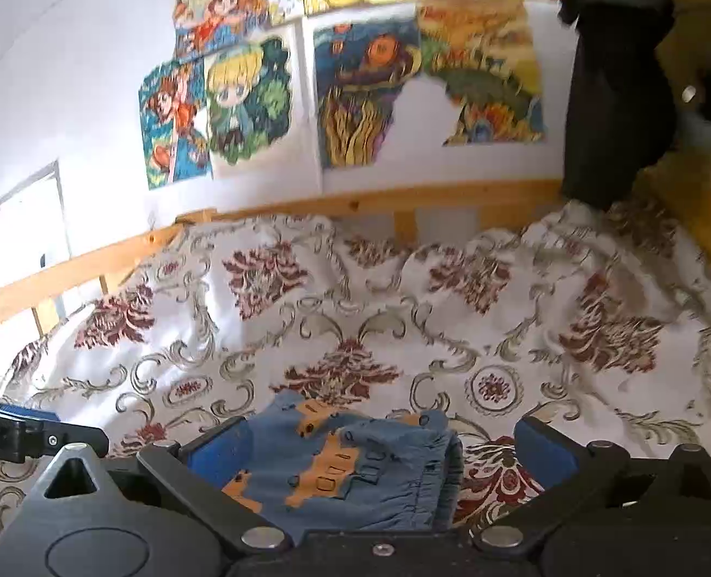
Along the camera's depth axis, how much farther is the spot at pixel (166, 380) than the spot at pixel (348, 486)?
approximately 23.6 cm
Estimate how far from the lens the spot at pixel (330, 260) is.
approximately 76.2 cm
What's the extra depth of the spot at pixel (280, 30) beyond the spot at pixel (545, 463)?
approximately 79.6 cm
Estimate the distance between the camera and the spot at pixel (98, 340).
approximately 51.5 cm
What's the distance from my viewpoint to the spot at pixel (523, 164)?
approximately 85.3 cm
